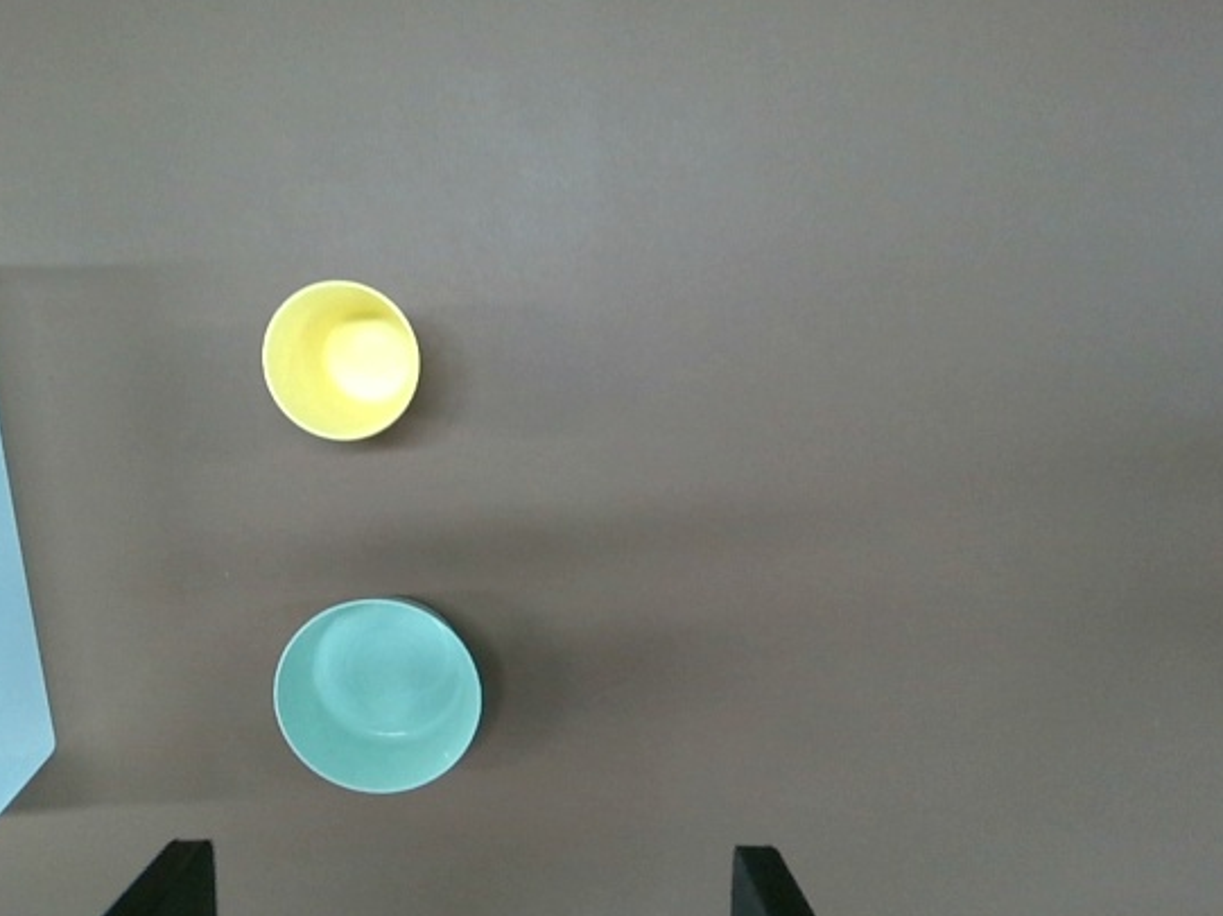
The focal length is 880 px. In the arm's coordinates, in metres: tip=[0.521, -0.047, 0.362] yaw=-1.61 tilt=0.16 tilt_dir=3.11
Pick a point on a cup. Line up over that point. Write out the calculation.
Cup: at (344, 365)
Where the gripper would land: (515, 478)
Offset right in the image ≈ -0.096 m
Offset up in the image ≈ 0.069 m
Image right, in the arm's axes = (cos(yaw), sin(yaw)) = (cos(-1.61), sin(-1.61)) = (-0.039, -0.999)
Image up, in the arm's axes = (-sin(yaw), cos(yaw)) = (0.999, -0.039)
Move = offset right · image right + offset up · image up = -0.096 · (-0.039, -0.999) + 0.069 · (0.999, -0.039) = (0.073, 0.093) m
Target = tip + move = (0.521, -0.047) + (0.073, 0.093) = (0.594, 0.046) m
Length of the move = √(0.073² + 0.093²) = 0.118 m
Lined up before moving (within 0.02 m)? 0.118 ≥ 0.02, so no
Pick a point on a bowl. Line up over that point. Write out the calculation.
Bowl: at (378, 695)
Where the gripper would land: (515, 478)
Offset right in the image ≈ -0.090 m
Offset up in the image ≈ -0.137 m
Image right, in the arm's axes = (cos(yaw), sin(yaw)) = (cos(-1.61), sin(-1.61)) = (-0.039, -0.999)
Image up, in the arm's axes = (-sin(yaw), cos(yaw)) = (0.999, -0.039)
Move = offset right · image right + offset up · image up = -0.090 · (-0.039, -0.999) + (-0.137) · (0.999, -0.039) = (-0.133, 0.095) m
Target = tip + move = (0.521, -0.047) + (-0.133, 0.095) = (0.388, 0.048) m
Length of the move = √((-0.133)² + 0.095²) = 0.163 m
Lined up before moving (within 0.02 m)? 0.163 ≥ 0.02, so no
